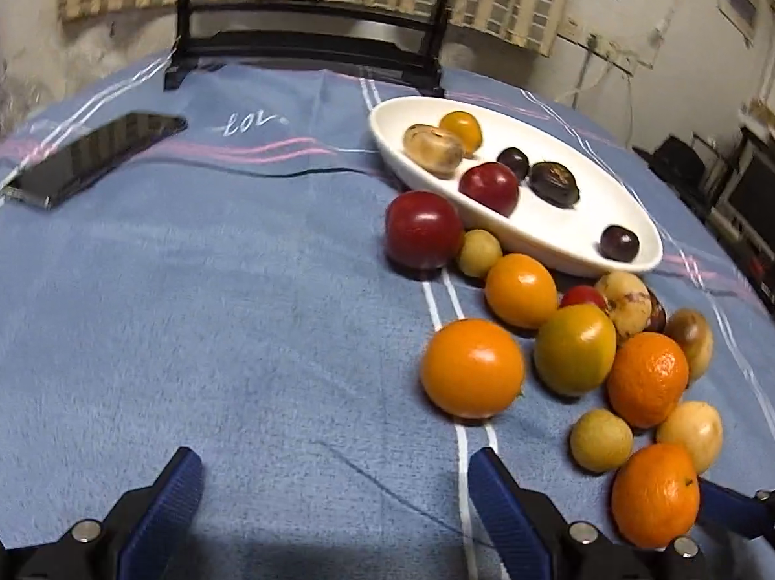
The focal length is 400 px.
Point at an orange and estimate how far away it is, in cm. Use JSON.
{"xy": [471, 370], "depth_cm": 12.8}
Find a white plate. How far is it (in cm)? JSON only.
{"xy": [558, 247], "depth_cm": 18.1}
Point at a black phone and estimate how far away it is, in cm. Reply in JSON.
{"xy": [76, 165], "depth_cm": 22.1}
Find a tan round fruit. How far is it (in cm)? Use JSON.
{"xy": [601, 437], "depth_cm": 12.5}
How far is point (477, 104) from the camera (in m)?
0.45
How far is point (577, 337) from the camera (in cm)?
14.1
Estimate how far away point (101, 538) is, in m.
0.07
